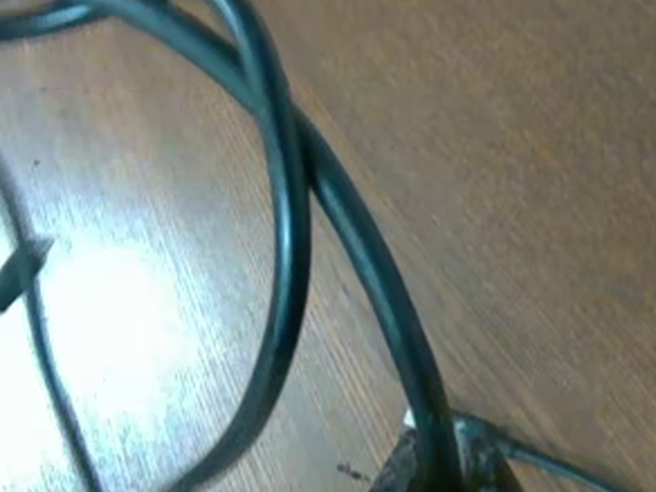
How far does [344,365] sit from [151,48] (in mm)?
226

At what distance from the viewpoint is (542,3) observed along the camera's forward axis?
315 millimetres

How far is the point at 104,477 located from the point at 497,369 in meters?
0.163

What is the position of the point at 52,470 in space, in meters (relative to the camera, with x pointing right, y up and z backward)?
(-0.109, -0.091, -0.325)

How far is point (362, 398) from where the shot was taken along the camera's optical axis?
10.85 inches

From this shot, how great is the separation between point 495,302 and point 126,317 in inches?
6.53

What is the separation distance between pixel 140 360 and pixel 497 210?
163 mm

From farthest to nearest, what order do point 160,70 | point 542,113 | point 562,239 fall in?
point 160,70 > point 542,113 > point 562,239

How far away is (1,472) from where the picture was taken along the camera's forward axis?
0.336 m

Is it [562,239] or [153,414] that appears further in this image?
[153,414]

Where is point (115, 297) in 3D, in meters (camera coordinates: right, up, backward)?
(-0.093, -0.023, -0.350)

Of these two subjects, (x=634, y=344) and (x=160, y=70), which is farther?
(x=160, y=70)

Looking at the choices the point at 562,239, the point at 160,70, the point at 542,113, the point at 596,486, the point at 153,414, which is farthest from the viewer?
the point at 160,70

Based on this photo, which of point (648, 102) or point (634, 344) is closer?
point (634, 344)

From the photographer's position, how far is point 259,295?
0.315 metres

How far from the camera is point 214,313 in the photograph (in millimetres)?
322

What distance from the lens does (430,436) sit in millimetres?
86

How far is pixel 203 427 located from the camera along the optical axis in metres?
0.301

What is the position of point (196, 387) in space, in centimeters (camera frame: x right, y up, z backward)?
(-5.1, -5.7, -31.1)

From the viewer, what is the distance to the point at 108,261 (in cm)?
36.1

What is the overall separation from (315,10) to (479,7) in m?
0.089

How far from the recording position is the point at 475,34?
32.4cm

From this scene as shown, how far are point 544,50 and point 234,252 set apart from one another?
0.162 metres
